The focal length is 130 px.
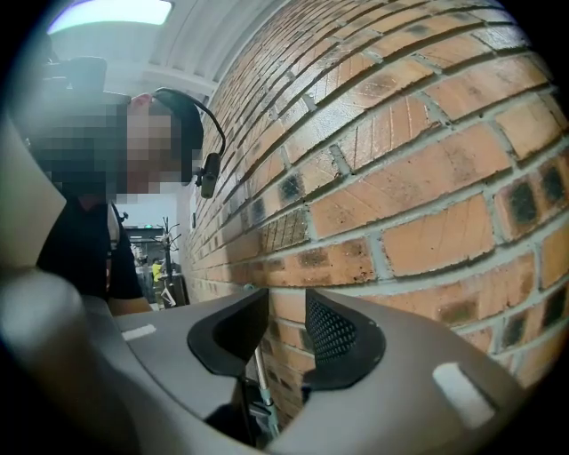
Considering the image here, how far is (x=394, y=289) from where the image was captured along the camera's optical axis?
0.104 m

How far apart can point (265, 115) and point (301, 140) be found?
152mm

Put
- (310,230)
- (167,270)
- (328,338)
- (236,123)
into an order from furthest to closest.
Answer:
(167,270) > (236,123) > (310,230) > (328,338)

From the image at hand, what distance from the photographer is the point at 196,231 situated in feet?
2.505

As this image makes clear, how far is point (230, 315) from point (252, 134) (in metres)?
0.355

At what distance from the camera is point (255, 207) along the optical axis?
0.267 meters

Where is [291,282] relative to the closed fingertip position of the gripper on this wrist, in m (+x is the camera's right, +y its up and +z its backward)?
(0.016, -0.034, -0.095)

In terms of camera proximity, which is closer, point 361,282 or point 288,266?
point 361,282

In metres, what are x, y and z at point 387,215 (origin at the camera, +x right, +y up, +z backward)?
(0.099, 0.011, -0.111)

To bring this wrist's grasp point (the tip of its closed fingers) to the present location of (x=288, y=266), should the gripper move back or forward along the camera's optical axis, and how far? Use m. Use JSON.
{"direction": "forward", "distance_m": 0.098}

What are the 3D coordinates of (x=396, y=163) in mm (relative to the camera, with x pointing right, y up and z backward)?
(108, 61, -101)

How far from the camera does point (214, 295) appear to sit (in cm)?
53.4

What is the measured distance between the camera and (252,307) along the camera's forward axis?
0.086 m

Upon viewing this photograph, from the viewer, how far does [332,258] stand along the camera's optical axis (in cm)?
15.3

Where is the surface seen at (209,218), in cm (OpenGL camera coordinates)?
(-32.9, 3.8, -53.2)

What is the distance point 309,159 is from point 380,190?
0.102 metres

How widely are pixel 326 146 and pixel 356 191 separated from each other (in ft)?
0.240

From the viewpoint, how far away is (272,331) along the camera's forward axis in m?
0.239

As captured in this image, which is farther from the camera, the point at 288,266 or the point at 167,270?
the point at 167,270

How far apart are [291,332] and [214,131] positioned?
865 millimetres

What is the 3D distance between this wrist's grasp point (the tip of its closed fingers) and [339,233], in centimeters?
9.2

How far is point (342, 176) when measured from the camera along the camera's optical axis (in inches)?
5.59

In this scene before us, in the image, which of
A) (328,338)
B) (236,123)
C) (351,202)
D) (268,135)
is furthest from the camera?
(236,123)

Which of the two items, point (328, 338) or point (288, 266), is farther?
point (288, 266)

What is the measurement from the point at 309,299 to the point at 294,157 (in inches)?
7.47

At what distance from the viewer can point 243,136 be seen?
316 mm

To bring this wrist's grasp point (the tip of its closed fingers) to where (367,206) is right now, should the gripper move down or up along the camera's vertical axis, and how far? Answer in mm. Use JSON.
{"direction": "up", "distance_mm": 74}
